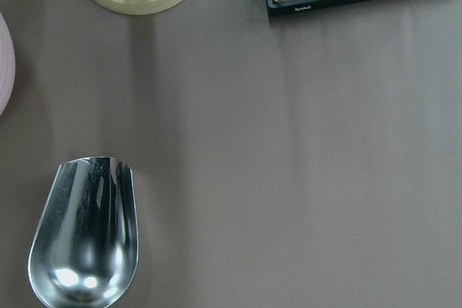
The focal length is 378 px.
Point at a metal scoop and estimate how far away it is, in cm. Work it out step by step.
Location: (85, 237)
Endpoints: (28, 257), (128, 286)
Size in the image = √((128 - 28)² + (286 - 257)²) = 104 px
Physical size ≈ 9.1 cm
Distance from the camera = focal length · physical size / size in the image = 378 · 9.1 / 104 = 33.1 cm
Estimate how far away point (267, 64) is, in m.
0.374
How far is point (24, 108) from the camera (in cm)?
37.4
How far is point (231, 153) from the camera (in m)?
0.374
